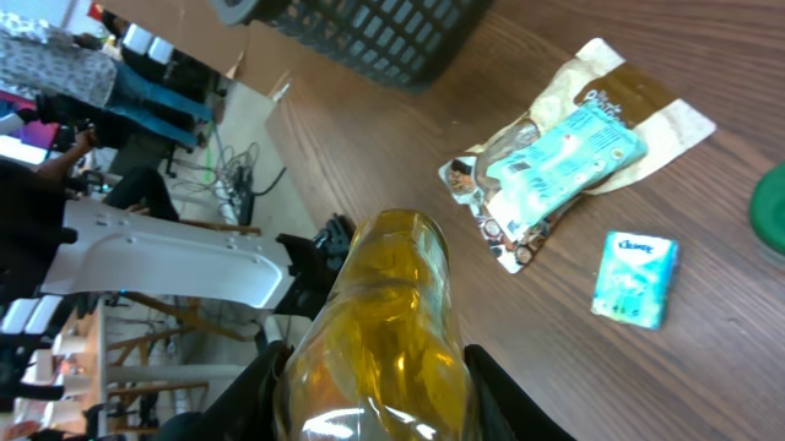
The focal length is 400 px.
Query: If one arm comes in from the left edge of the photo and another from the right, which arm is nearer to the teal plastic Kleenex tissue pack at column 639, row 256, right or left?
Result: right
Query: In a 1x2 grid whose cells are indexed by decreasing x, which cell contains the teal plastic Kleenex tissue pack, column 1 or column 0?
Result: column 0
